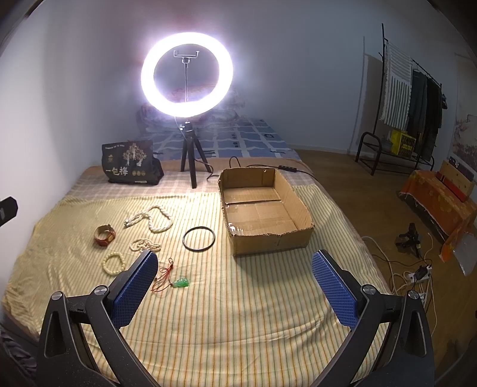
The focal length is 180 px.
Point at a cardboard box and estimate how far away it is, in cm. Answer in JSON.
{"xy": [265, 216], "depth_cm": 43.6}
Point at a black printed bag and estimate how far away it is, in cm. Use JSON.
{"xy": [130, 161], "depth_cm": 53.0}
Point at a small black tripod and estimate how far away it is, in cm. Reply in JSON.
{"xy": [191, 140], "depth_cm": 53.0}
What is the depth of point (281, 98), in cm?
156.4
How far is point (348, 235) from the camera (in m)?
0.377
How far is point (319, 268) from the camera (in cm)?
9.4
